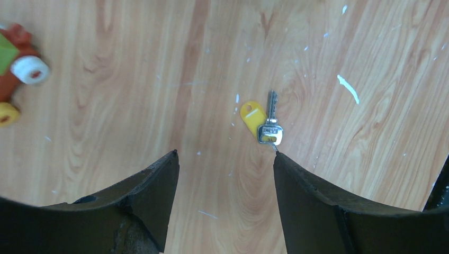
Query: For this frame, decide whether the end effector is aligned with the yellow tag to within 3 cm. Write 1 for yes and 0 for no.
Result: 0
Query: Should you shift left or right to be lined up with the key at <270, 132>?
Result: Right.
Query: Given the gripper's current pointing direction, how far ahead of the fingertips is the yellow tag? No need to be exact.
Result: 7 cm.
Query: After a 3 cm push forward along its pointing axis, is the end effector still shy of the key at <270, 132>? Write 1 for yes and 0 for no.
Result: 1
